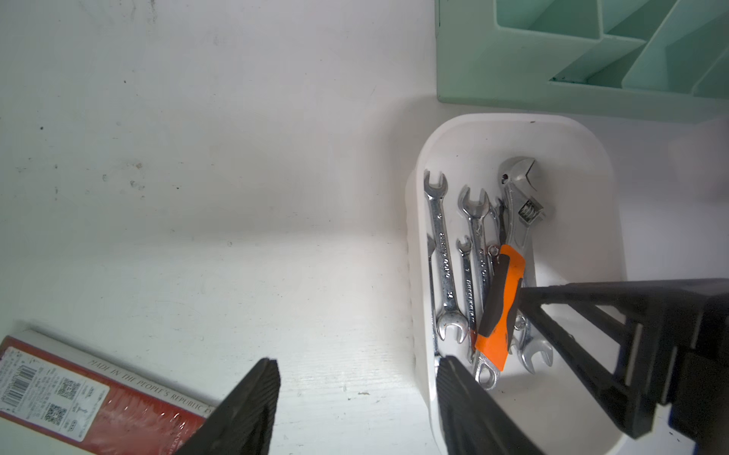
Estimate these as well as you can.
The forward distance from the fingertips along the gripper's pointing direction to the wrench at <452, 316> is 4.5 inches.
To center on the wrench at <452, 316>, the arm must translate right.
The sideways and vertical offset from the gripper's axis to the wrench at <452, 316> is 3.4 inches to the right and 3.7 inches down.
